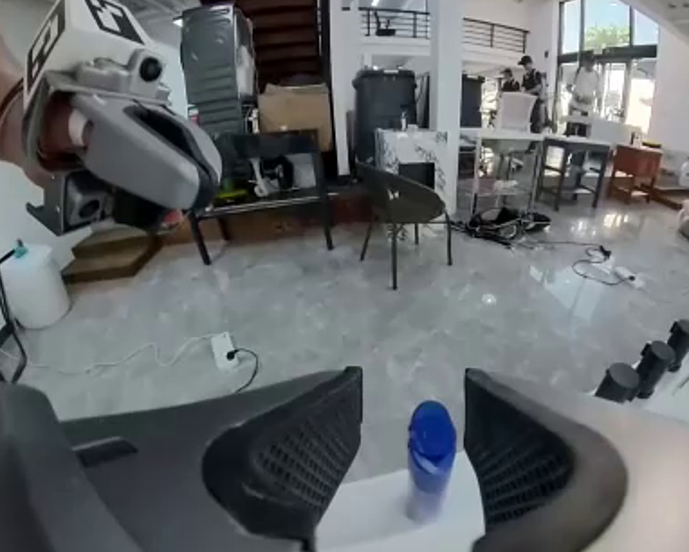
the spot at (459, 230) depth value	212.3 cm
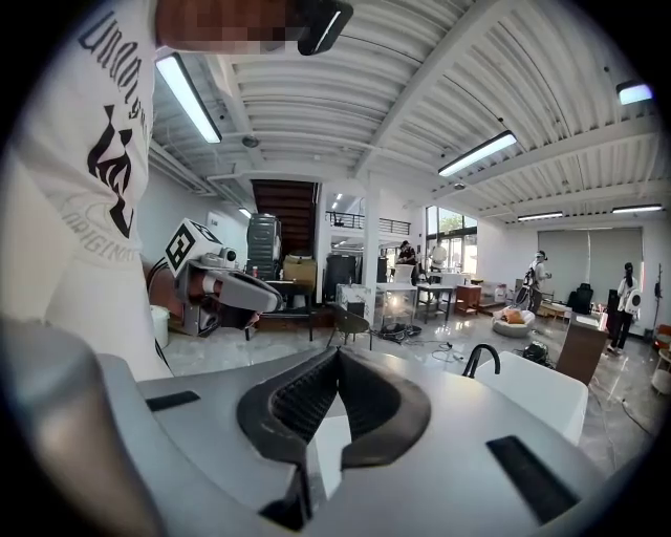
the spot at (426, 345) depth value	211.9 cm
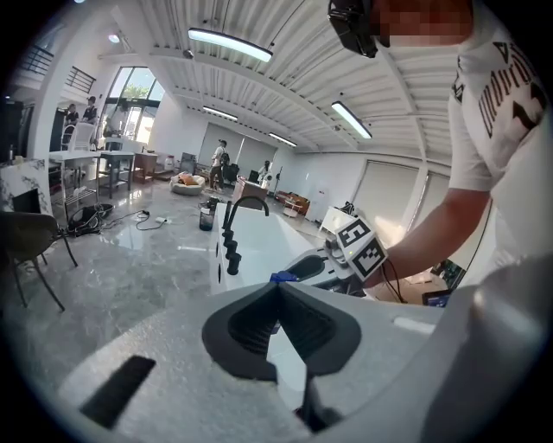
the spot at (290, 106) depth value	279.2 cm
